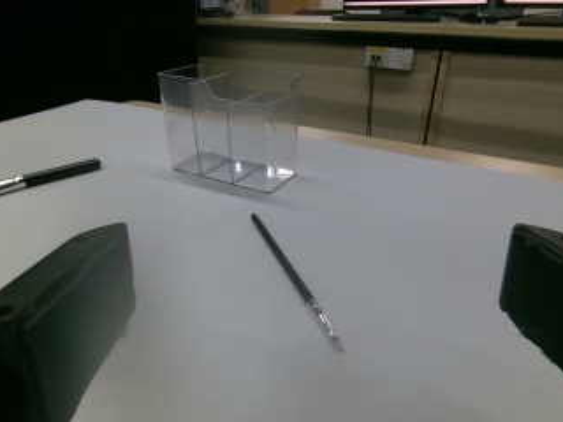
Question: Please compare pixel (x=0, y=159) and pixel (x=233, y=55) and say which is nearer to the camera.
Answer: pixel (x=0, y=159)

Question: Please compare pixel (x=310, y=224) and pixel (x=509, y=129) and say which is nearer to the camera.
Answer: pixel (x=310, y=224)

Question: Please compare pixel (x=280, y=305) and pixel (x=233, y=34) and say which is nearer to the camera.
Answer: pixel (x=280, y=305)

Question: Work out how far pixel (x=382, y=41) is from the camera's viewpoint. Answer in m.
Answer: 1.36

